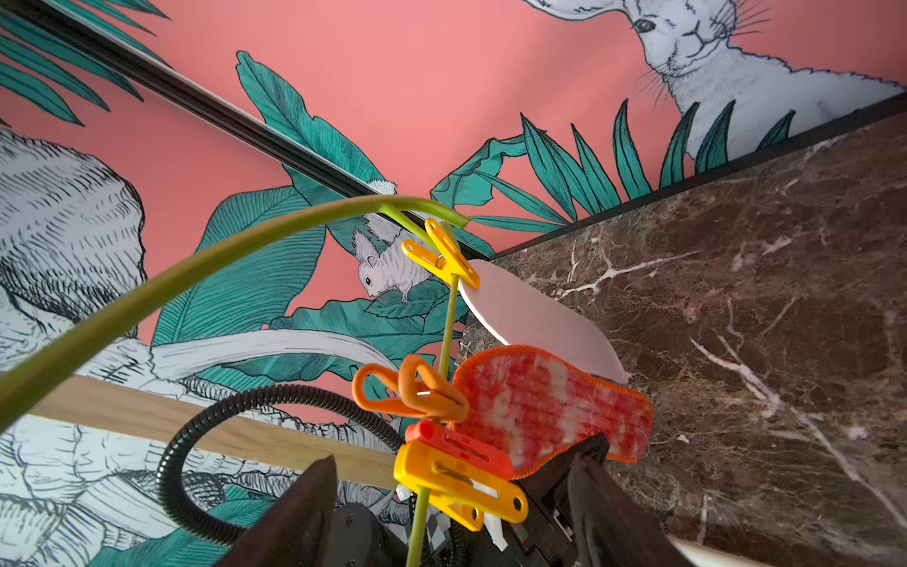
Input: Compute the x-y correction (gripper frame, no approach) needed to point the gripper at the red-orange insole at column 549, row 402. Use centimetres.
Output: Right by 6.5 centimetres / down by 6.7 centimetres
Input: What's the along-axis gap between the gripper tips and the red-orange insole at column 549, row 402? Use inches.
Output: 3.8 inches
